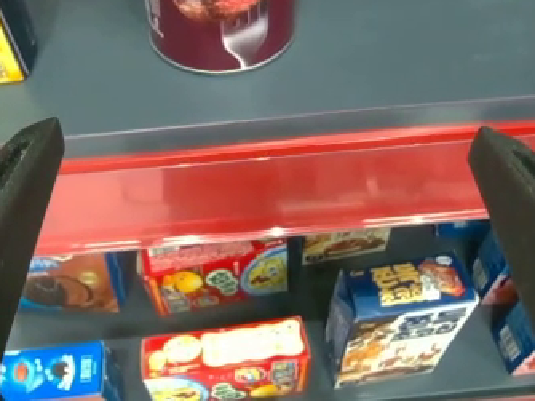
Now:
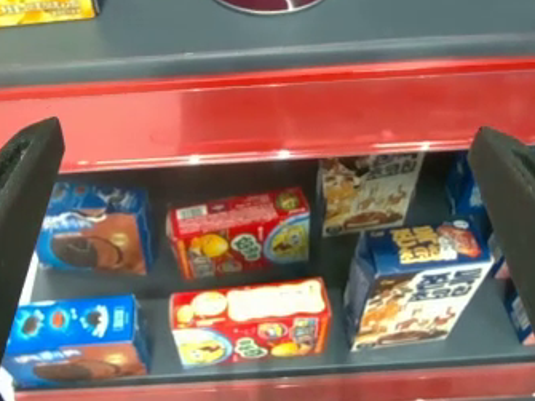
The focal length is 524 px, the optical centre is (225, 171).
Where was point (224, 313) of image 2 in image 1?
[198, 359]
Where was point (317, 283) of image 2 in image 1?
[295, 322]
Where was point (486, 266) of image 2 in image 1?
[471, 304]
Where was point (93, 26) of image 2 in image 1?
[23, 90]
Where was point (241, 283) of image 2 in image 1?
[217, 322]
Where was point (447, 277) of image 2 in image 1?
[431, 317]
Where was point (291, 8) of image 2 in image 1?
[244, 67]
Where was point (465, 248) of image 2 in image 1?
[448, 287]
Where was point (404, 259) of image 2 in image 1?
[385, 301]
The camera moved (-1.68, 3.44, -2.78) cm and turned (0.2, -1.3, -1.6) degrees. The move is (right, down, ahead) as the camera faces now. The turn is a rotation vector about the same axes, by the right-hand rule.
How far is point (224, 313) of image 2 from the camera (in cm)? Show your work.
Same point in image 1: (198, 359)
Lens distortion: small
Without the rotation = (198, 359) rotated by (-0.2, 1.3, 1.6) degrees = (205, 360)
Shift in y = 360 − 313 = 47 px
Pixels from centre = 360 − 171 = 189 px
Depth = (focal length × move down − pixels from centre × move ahead) ÷ shift = (524 × 3.44 − 189 × (-2.78)) ÷ 47 = (1802.56 − (-525.42)) ÷ 47 = 2327.98 ÷ 47 = 49.5 cm
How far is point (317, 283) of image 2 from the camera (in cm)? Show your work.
Same point in image 1: (295, 322)
Lens distortion: small
Without the rotation = (295, 322) rotated by (-0.2, 1.3, 1.6) degrees = (303, 327)
Shift in y = 327 − 283 = 44 px
Pixels from centre = 327 − 171 = 156 px
Depth = (focal length × move down − pixels from centre × move ahead) ÷ shift = (524 × 3.44 − 156 × (-2.78)) ÷ 44 = (1802.56 − (-433.68)) ÷ 44 = 2236.24 ÷ 44 = 50.8 cm
